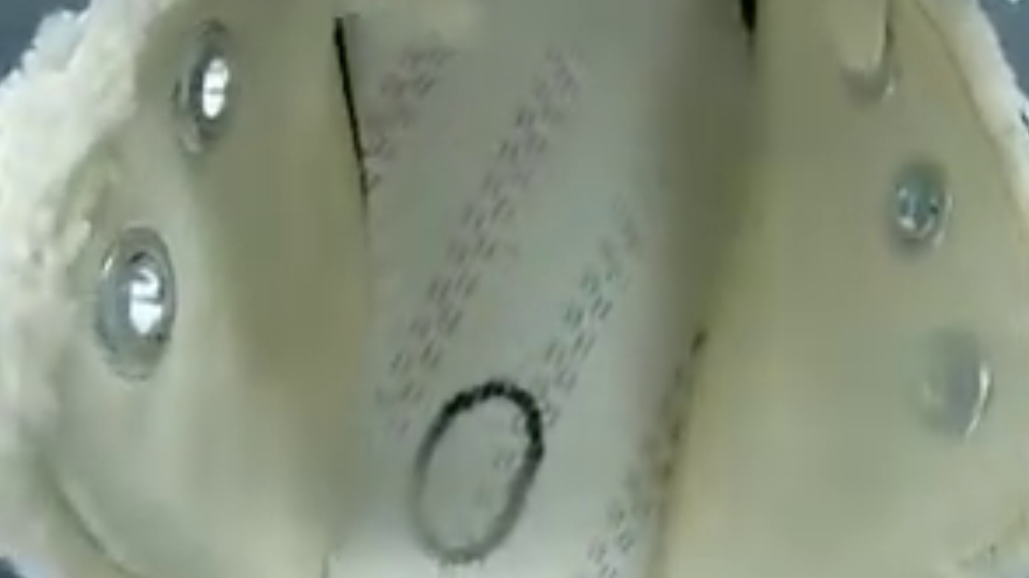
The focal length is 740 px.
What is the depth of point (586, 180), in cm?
13.1
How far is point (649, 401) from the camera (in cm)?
13.4
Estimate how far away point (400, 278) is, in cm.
12.9
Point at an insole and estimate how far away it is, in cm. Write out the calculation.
Pixel: (554, 155)
Edge pixels: (374, 324), (699, 343)
Size in the image = √((699 - 374)² + (343 - 324)²) = 326 px
Physical size ≈ 6.0 cm
Distance from the camera = focal length × physical size / size in the image = 740 × 6.0 / 326 = 13.6 cm
